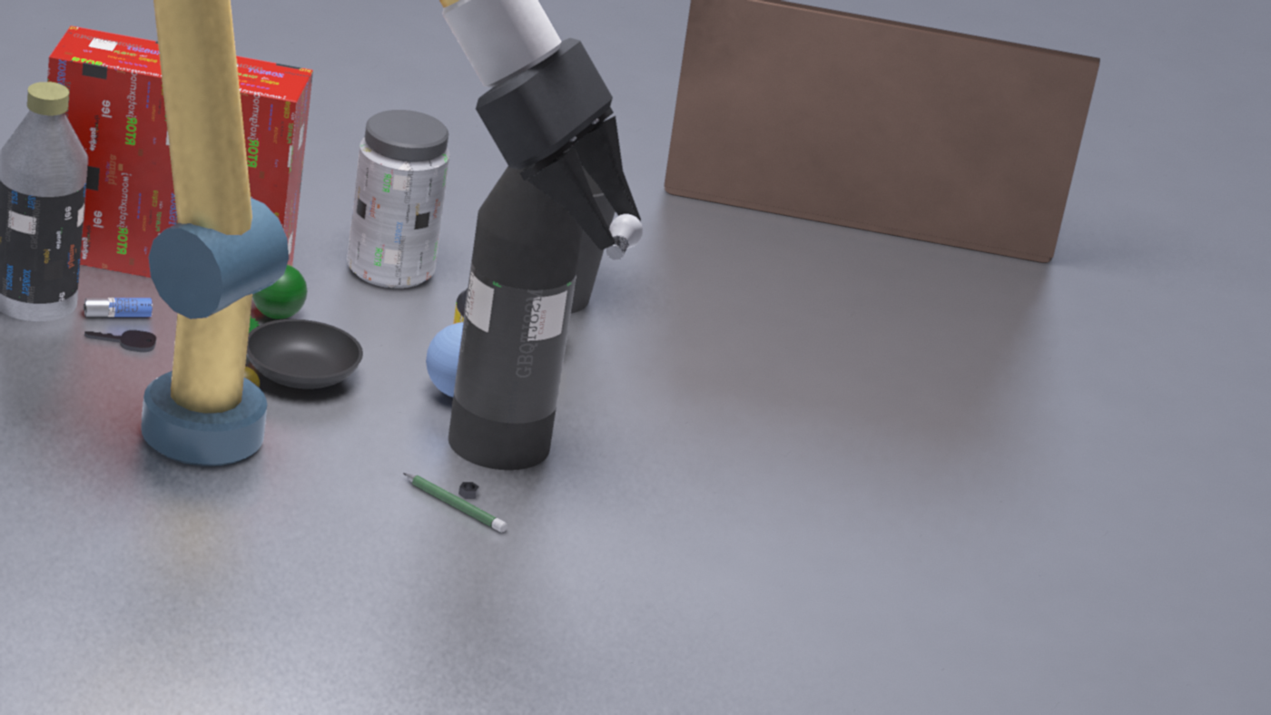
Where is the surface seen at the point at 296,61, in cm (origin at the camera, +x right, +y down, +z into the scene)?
(-30.0, -26.2, 319.2)

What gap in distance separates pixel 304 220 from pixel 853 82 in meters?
0.462

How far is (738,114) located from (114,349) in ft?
1.939

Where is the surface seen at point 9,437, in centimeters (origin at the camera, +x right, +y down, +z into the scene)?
(-44.6, 5.7, 257.3)

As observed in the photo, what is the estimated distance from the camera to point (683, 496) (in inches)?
103.61

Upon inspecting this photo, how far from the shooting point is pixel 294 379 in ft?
8.738

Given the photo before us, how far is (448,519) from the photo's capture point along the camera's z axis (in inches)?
100.77

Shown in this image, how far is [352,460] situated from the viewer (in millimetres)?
2611

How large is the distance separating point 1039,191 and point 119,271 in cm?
76.4

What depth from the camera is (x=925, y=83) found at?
115.93 inches

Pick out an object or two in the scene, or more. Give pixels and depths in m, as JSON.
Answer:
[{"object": "ball", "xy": [282, 295], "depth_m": 2.753}, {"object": "laptop", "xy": [878, 125], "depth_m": 2.980}]

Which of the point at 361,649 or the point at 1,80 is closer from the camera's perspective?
the point at 361,649

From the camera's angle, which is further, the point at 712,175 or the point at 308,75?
the point at 712,175

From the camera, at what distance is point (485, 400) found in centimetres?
260.4

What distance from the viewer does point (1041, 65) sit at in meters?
2.916

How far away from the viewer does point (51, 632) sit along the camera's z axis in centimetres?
236.8

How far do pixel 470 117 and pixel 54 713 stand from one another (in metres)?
0.981

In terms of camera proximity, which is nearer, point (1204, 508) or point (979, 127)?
point (1204, 508)
